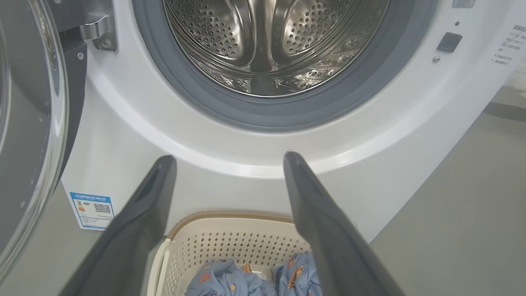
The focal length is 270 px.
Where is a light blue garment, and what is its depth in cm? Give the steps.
Position in the image: (228, 294)
Endpoints: (187, 289), (274, 289)
Apparent size = 274 - 187 = 87 px
True size ≈ 13.1 cm
Distance from the camera = focal length · true size / apparent size = 270 · 13.1 / 87 = 40.7 cm
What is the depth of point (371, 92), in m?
0.353
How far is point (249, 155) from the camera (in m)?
0.414
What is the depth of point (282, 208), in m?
0.475
